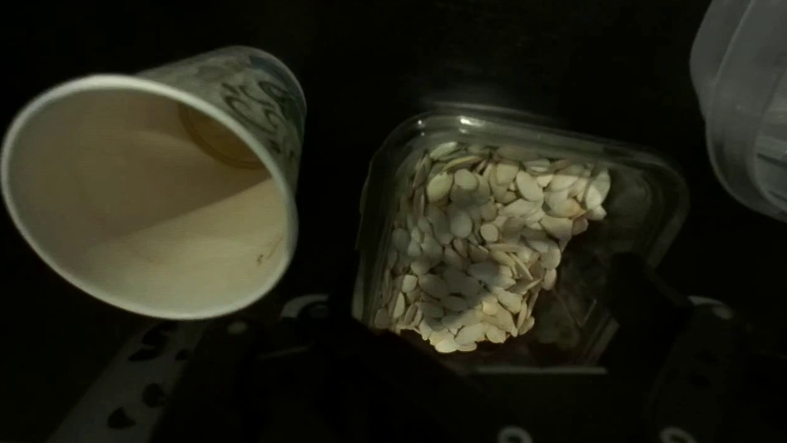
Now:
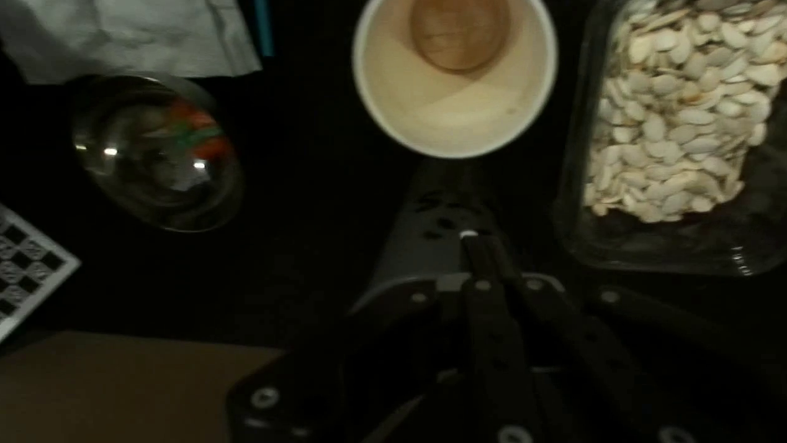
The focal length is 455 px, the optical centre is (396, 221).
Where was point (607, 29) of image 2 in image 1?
[393, 171]
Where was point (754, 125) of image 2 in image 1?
[547, 272]
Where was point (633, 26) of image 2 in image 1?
[432, 161]
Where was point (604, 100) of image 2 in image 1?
[399, 230]
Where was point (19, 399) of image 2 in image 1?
out of view
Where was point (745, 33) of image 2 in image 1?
[542, 187]
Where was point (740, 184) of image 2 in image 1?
[532, 320]
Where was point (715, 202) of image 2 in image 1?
[509, 335]
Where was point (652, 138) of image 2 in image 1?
[451, 270]
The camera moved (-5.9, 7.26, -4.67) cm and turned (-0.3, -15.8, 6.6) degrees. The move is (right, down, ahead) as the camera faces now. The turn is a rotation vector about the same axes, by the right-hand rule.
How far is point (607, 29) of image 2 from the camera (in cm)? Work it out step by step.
Match in image 1: (393, 171)
Lens distortion: small
Corrected for the turn = (393, 171) rotated by (0.3, 15.8, -6.6) degrees = (515, 160)
Shift in y = 160 - 29 = 131 px
Pixels from centre = 160 - 221 = -61 px
Depth = (focal length * move down - pixels from centre * move ahead) / shift = (455 * 7.26 - (-61) * (-4.67)) / 131 = (3303.3 - 284.87) / 131 = 3018.43 / 131 = 23.0 cm
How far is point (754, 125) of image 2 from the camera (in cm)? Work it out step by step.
Match in image 1: (547, 272)
Lens distortion: small
Corrected for the turn = (547, 272) rotated by (0.3, 15.8, -6.6) degrees = (710, 249)
Shift in y = 249 - 125 = 124 px
Pixels from centre = 249 - 221 = 28 px
Depth = (focal length * move down - pixels from centre * move ahead) / shift = (455 * 7.26 - 28 * (-4.67)) / 124 = (3303.3 - (-130.76)) / 124 = 3434.06 / 124 = 27.7 cm
